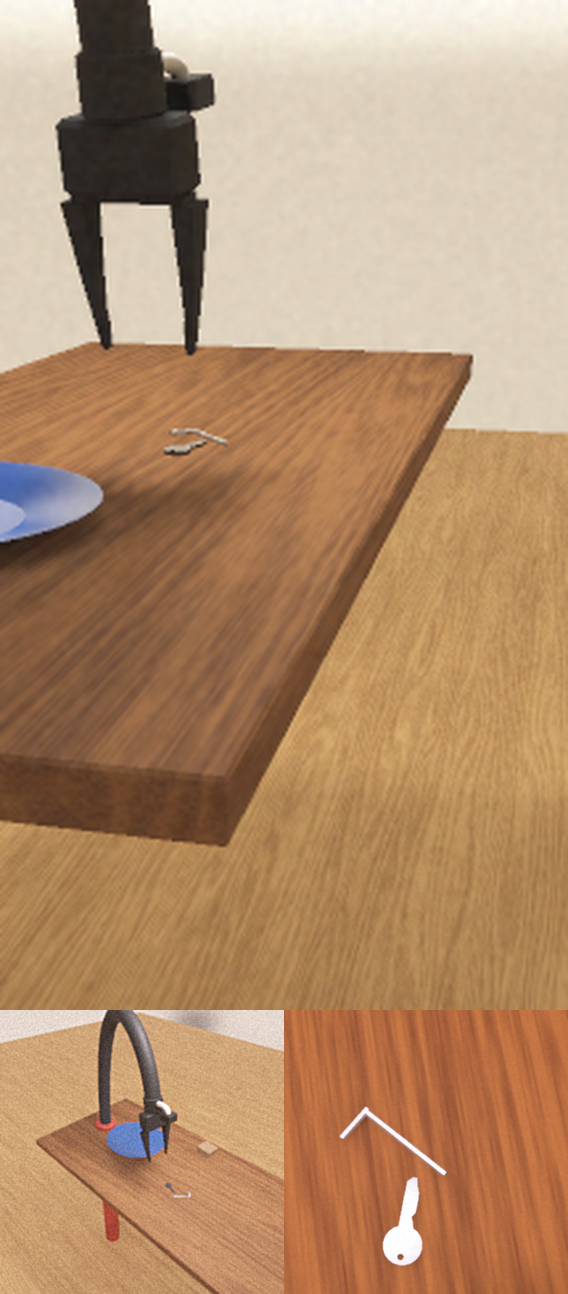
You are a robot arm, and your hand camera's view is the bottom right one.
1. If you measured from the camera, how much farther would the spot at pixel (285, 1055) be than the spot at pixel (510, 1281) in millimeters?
39 millimeters
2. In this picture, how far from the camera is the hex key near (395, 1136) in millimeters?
275 millimeters
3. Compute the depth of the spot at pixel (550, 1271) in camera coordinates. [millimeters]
256 millimeters
